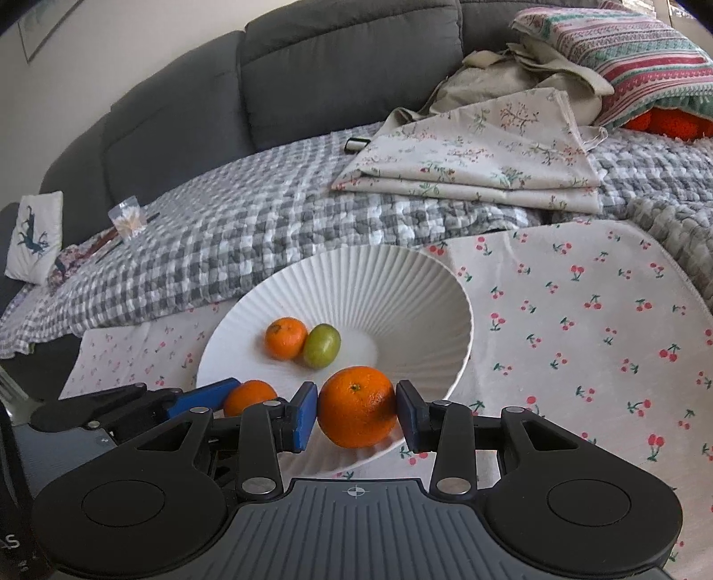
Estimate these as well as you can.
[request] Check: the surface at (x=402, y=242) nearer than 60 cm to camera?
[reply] Yes
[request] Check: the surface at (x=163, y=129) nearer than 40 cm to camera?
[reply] No
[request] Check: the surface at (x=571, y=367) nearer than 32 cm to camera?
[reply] Yes
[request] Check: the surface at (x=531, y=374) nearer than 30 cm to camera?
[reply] Yes
